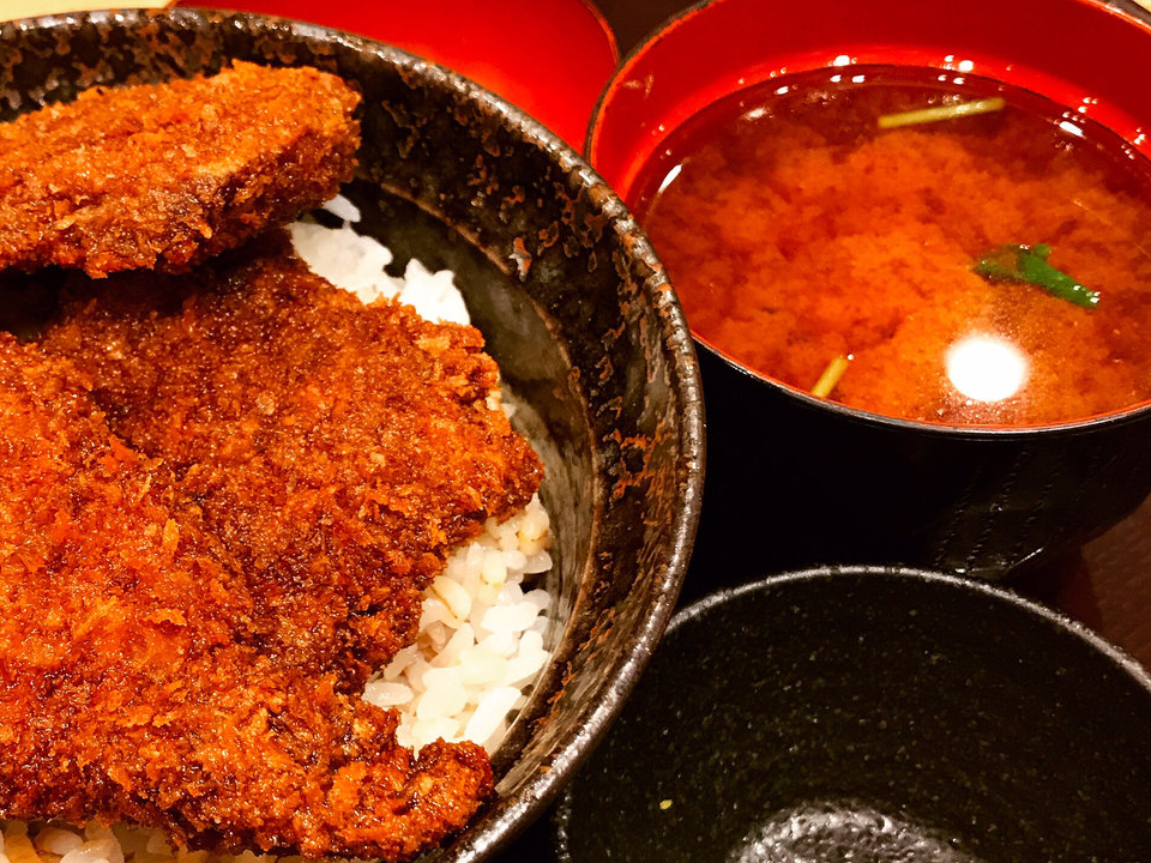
Query: From the viewpoint of this shot, is the red lacquer soup bowl at <438, 11> under 20 centimetres away? Reply YES or NO.
Result: NO
Query: Check if the second cutlet slice at <308, 439> is closer to camera than the surface at <691, 34>. Reply YES or NO.
Result: YES
Query: the surface at <567, 22> or the surface at <162, 595> nearer to camera
Result: the surface at <162, 595>
